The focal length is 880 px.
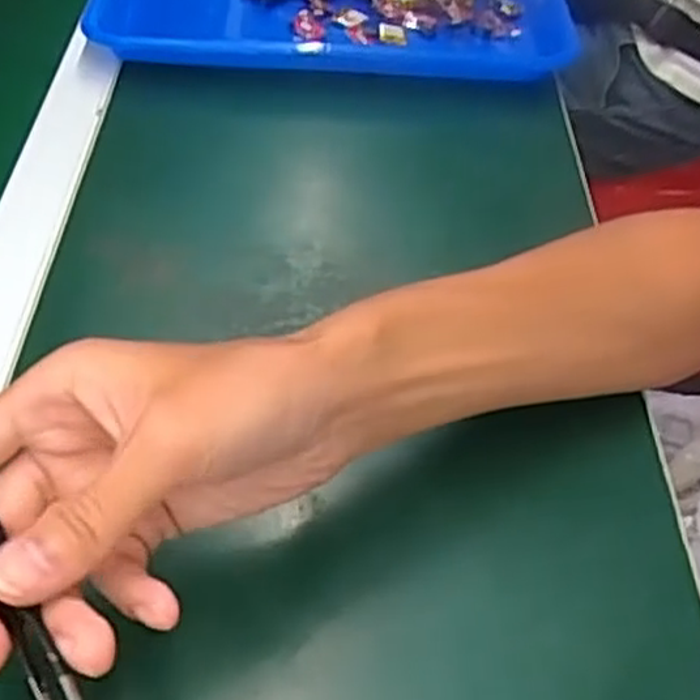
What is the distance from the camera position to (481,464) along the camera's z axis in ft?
1.36

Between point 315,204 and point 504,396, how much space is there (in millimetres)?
182

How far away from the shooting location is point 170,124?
52.0 centimetres

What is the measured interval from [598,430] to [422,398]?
0.12 metres

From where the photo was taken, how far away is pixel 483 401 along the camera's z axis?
365mm

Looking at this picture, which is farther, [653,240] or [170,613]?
[653,240]

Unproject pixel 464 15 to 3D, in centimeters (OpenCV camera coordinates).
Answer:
(8.2, -24.1, 62.2)

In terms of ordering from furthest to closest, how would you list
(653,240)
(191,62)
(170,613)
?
(191,62)
(653,240)
(170,613)

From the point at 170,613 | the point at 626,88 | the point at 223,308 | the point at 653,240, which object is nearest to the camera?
the point at 170,613

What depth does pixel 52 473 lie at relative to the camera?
0.29 metres

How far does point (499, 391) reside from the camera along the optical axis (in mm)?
366

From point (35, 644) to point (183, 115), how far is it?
363 millimetres

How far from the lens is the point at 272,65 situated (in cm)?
57.6

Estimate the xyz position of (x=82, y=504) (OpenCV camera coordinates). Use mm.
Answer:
(-79, 45, 261)

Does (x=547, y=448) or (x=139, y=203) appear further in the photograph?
(x=139, y=203)

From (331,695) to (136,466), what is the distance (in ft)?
0.41

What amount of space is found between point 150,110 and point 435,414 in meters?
0.29

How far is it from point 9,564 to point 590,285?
0.816 feet

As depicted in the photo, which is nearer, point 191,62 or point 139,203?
point 139,203

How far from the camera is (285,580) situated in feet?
1.22

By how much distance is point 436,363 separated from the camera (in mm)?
337

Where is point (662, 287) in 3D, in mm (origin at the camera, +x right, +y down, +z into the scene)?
(134, -27, 390)

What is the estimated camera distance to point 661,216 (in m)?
0.42
